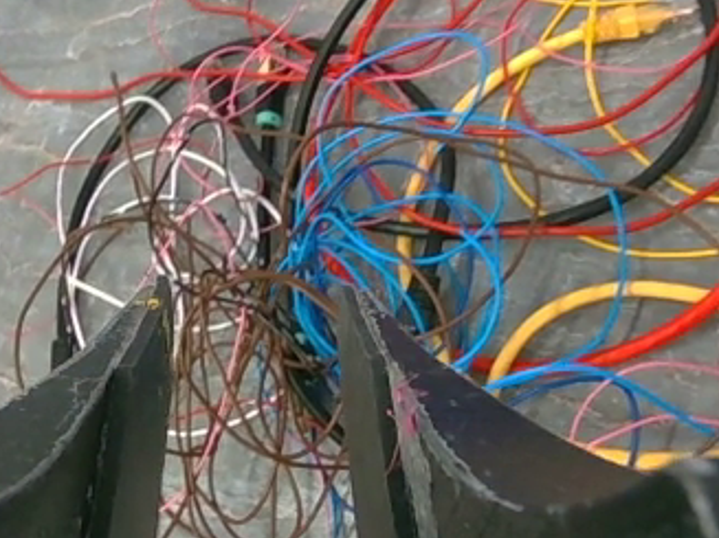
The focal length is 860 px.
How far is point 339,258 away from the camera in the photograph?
34.3 cm

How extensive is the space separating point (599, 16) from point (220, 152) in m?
0.181

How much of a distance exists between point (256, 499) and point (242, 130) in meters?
0.160

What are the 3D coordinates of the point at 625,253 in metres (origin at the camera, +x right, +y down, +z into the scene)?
(0.095, -0.006, 0.321)

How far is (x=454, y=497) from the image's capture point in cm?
6.9

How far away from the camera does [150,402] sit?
12.1cm

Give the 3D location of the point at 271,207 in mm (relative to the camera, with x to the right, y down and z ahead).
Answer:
(-39, -28, 381)

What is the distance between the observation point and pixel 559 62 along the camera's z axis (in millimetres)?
369

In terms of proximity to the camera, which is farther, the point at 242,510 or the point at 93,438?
the point at 242,510

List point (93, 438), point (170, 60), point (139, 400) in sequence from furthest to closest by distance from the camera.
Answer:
point (170, 60)
point (139, 400)
point (93, 438)

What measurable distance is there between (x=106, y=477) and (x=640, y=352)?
255 mm

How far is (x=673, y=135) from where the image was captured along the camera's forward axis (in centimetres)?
34.1

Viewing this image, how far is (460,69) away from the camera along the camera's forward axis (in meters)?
0.385

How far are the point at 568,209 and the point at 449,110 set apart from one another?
0.074 metres

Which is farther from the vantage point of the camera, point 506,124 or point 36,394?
point 506,124

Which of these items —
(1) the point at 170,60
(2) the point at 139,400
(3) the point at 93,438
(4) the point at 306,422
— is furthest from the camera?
(1) the point at 170,60

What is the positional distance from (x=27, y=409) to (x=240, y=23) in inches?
15.21

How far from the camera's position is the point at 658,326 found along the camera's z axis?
31.5 centimetres

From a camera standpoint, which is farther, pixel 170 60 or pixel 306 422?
pixel 170 60

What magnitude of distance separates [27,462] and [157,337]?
0.052 meters

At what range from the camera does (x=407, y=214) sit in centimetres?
34.5

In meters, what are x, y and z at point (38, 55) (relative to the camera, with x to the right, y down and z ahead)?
(-0.197, -0.130, 0.500)

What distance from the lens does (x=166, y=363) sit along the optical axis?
0.453 feet
